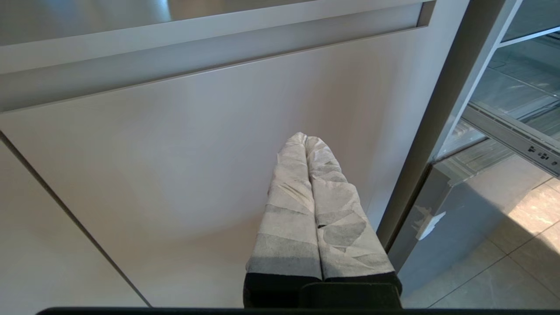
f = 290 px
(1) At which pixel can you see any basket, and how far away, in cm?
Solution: I don't see any basket in this image.
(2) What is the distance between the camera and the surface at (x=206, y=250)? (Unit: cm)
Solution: 44.1 centimeters
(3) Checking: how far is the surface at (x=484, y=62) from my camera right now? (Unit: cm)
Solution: 43.1 centimeters
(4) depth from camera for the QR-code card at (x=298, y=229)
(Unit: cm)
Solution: I don't see a QR-code card.
